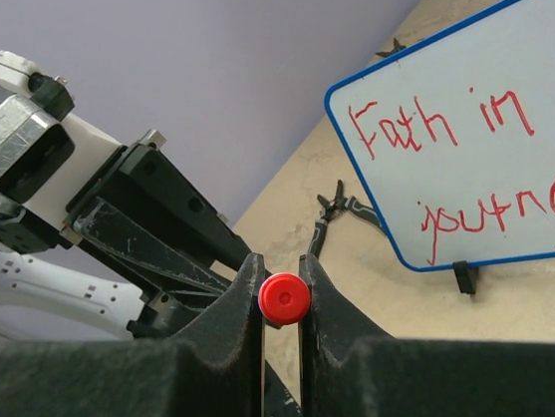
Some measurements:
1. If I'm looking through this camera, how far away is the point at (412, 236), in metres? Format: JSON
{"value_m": 0.427}
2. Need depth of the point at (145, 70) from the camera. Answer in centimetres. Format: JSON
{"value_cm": 72.1}
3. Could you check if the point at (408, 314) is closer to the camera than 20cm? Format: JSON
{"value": false}
